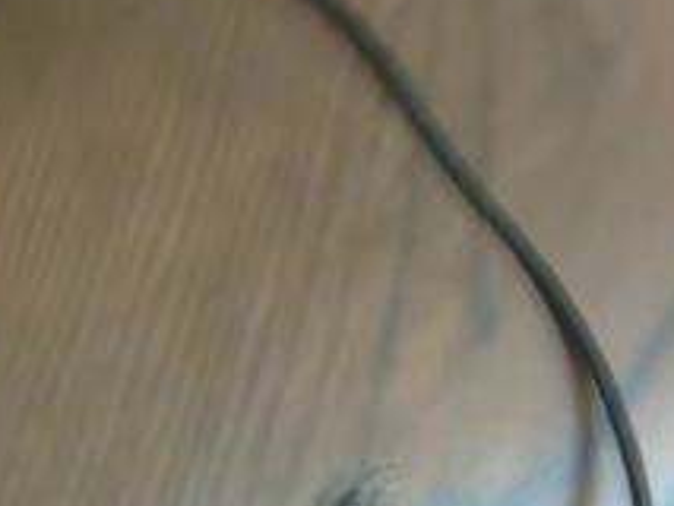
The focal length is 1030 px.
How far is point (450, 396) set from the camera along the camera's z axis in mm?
284

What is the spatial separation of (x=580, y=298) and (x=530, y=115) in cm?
5.0

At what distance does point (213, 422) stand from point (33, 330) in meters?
0.056

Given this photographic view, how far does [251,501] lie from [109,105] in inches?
4.55

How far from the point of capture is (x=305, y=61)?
28.4 cm

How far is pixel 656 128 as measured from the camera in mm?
289

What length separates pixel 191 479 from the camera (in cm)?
28.0

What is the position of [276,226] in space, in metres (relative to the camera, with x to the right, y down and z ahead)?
(-0.017, -0.007, 0.283)

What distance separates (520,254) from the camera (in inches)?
11.26

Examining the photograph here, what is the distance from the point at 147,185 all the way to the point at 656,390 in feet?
0.467

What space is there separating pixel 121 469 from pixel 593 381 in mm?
126

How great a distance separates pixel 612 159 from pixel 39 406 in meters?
0.166

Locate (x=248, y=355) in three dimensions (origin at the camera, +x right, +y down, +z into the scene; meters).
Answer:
(-0.025, 0.028, 0.282)

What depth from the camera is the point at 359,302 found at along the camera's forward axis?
0.931 ft

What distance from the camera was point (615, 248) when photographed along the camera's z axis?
0.288 m

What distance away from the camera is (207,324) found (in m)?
0.281

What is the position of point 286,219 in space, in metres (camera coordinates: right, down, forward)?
(-0.015, -0.009, 0.283)

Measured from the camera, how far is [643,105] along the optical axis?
28.9 centimetres
